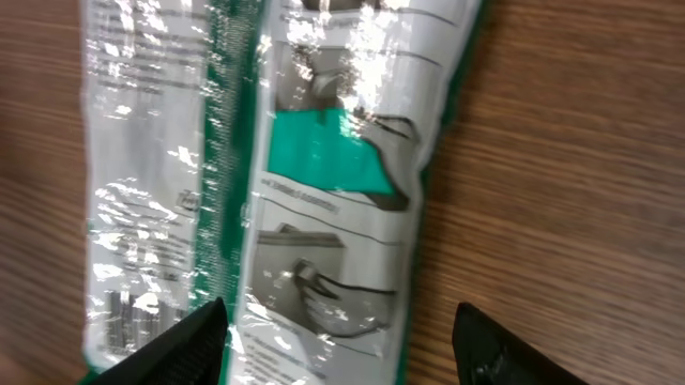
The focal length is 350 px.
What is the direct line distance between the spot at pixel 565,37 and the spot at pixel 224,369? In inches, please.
approx 6 inches
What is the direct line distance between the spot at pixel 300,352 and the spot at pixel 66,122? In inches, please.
approx 5 inches
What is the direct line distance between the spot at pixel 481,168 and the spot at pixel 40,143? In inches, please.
approx 7 inches
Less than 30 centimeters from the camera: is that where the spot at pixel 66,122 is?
Yes
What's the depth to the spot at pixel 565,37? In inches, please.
Close to 4 inches.
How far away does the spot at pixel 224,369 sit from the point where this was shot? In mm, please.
I'd say 130 millimeters.
